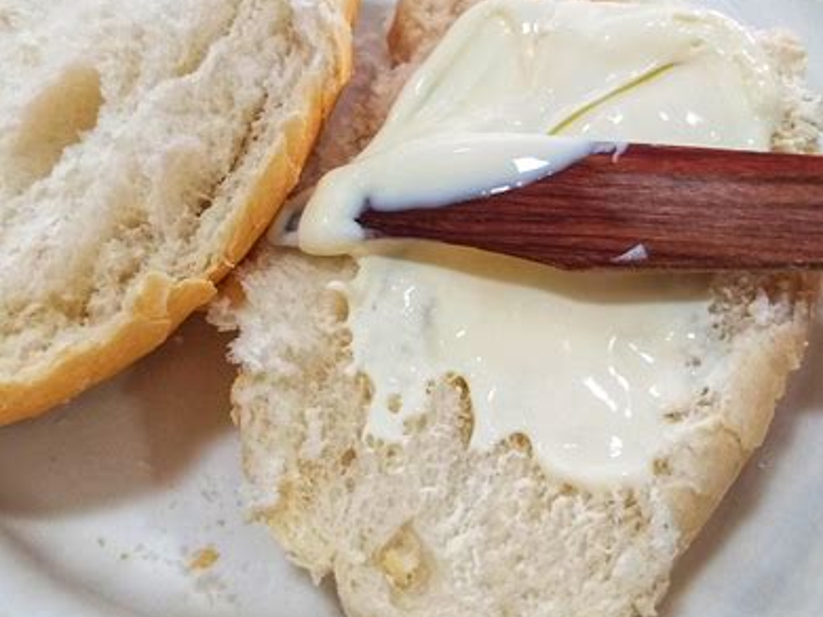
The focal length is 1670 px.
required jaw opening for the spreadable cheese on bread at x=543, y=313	5.8 centimetres
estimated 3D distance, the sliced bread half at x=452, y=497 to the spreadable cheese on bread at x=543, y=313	2.9 centimetres
